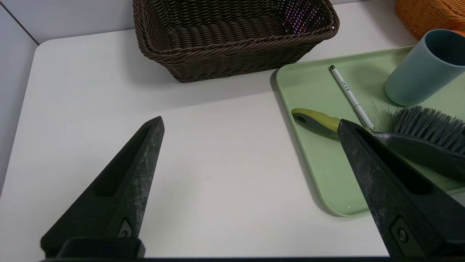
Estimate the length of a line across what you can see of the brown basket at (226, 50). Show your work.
Real size ≈ 26.3 cm
Edges: (138, 41), (322, 41)
Size in the image = 322 − 138 = 184 px
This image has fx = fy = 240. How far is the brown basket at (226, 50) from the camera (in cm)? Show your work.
Distance from the camera = focal length × real size / size in the image = 240 × 26.3 / 184 = 34.3 cm
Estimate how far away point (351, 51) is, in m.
0.460
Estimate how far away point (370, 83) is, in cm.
41.9
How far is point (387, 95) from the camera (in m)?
0.401
